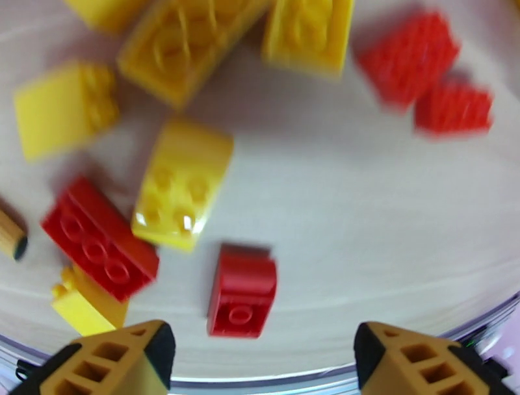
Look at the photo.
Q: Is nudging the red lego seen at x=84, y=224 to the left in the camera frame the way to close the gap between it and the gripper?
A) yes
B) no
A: B)
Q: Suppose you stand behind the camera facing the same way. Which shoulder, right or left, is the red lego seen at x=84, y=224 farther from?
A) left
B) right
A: B)
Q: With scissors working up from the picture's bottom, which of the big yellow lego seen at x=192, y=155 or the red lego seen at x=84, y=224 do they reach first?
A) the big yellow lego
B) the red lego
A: B)
